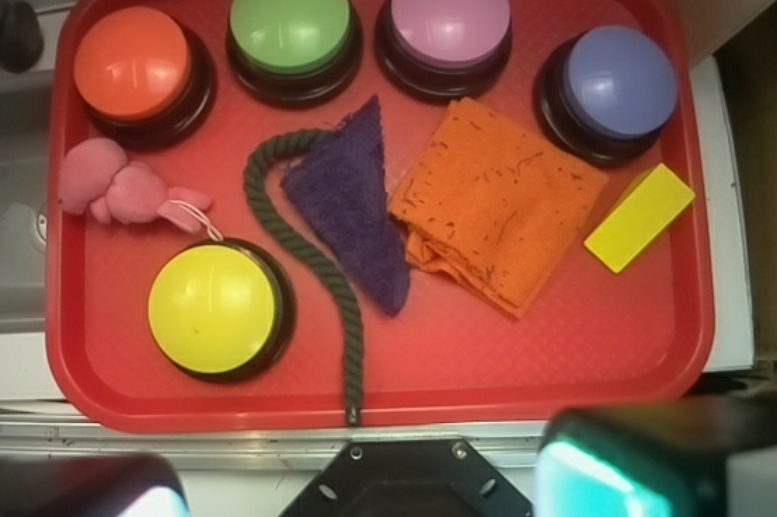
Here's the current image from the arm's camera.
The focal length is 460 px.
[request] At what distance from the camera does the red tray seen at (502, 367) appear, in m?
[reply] I'd estimate 0.285 metres.
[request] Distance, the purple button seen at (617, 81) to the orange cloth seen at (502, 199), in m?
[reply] ~0.096 metres
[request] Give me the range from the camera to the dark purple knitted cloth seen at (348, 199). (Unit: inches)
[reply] Somewhere near 10.8 inches.
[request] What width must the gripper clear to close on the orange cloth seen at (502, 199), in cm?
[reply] About 10.5 centimetres across.
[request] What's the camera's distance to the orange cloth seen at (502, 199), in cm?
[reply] The depth is 27.1 centimetres.
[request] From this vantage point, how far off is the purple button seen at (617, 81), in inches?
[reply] Roughly 10.2 inches from the viewpoint.
